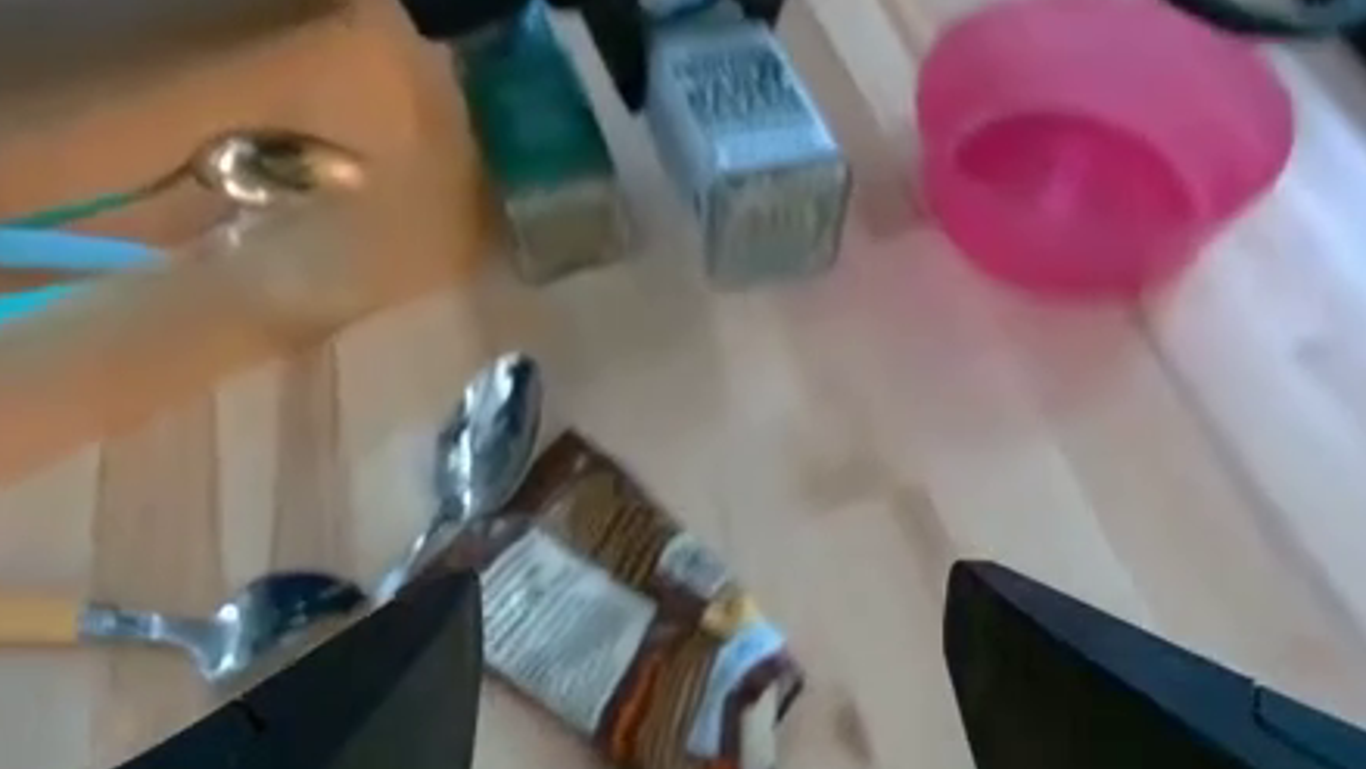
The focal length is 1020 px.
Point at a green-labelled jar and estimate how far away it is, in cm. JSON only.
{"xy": [536, 160], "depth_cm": 34.2}
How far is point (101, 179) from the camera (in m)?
0.414
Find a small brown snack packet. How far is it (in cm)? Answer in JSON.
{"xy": [642, 636], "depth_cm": 27.6}
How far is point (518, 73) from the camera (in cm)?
36.4
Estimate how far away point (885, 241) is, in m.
0.366
